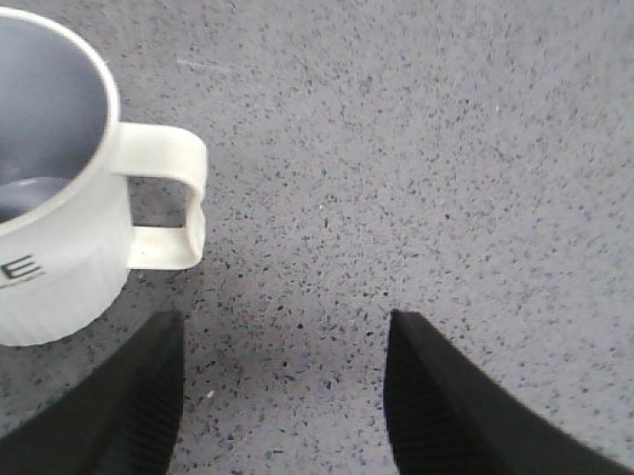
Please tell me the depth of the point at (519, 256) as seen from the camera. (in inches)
11.5
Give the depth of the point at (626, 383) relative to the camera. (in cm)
27.2
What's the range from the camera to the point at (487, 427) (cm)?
7.3
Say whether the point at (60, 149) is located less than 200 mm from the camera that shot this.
Nope
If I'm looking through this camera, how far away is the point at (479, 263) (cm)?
28.5
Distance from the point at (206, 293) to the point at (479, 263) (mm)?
127
